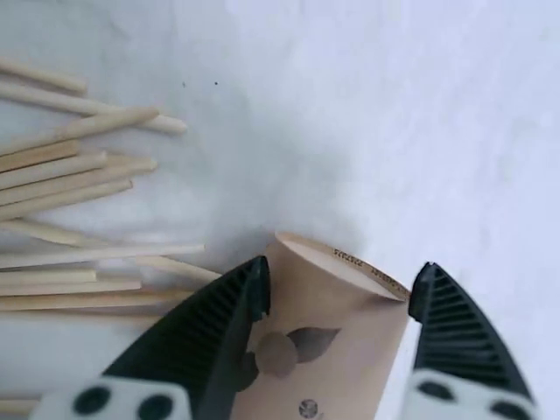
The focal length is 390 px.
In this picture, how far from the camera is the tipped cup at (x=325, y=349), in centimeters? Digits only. 12
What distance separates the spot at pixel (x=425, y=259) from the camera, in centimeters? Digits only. 17
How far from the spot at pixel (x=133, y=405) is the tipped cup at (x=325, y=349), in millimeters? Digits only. 63
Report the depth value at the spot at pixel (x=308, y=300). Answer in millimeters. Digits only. 124
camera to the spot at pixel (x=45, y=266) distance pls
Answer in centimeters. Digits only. 16
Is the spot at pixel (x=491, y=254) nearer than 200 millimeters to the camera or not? yes
